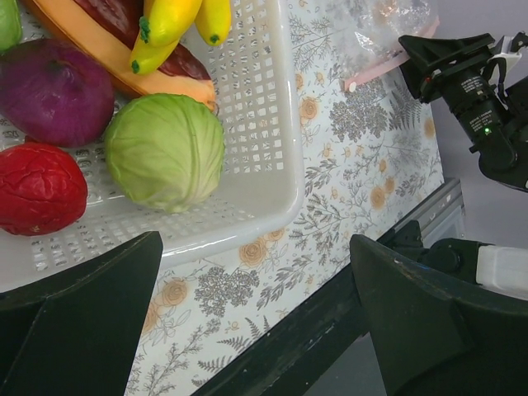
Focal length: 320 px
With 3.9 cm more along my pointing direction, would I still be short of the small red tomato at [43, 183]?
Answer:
Yep
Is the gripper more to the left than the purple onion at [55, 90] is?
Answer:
Nope
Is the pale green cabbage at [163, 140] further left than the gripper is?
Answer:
Yep
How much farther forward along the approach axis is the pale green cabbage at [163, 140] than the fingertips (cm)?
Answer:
10.2 cm
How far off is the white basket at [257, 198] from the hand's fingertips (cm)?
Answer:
15.8 cm
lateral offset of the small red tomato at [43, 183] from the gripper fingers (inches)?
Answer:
5.4 in to the left
